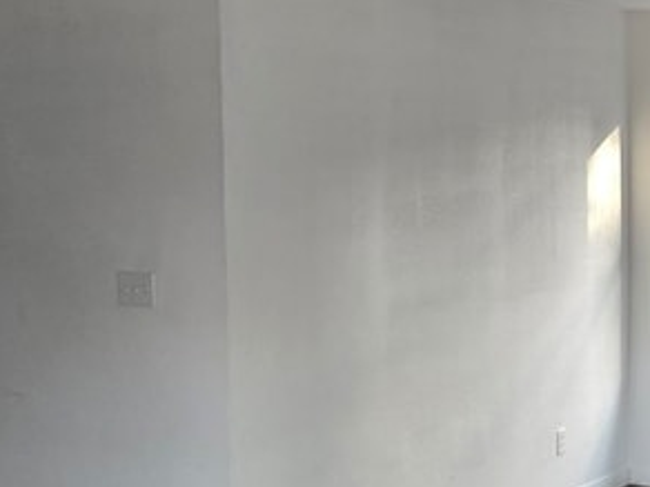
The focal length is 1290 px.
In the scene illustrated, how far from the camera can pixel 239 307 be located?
4.27 m

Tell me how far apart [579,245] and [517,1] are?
4.16 feet

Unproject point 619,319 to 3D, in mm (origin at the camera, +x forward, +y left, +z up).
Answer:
(6541, -1521, -390)

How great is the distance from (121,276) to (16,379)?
64 centimetres

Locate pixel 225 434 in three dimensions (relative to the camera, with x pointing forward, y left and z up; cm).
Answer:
(426, 32, -63)

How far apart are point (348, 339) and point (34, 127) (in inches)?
52.4

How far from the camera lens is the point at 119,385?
4.50 meters

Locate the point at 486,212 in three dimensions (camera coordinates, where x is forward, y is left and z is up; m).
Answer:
(5.48, -0.69, 0.13)

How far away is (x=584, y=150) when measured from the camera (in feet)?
20.3

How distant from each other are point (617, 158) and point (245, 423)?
2.96m

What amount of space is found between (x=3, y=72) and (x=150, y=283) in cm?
98

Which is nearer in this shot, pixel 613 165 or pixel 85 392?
pixel 85 392

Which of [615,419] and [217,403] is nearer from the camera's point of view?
[217,403]

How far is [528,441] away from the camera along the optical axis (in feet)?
19.0

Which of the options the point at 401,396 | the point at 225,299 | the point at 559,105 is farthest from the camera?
the point at 559,105

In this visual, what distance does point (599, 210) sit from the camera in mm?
6341

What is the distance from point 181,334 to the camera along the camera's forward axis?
434cm

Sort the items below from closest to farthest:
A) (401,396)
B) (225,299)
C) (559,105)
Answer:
(225,299) < (401,396) < (559,105)

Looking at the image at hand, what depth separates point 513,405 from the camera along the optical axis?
5.67m

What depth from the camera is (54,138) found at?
15.1ft

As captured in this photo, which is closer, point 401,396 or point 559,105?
point 401,396

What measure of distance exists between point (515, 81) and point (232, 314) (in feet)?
6.69

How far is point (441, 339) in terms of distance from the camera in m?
5.21
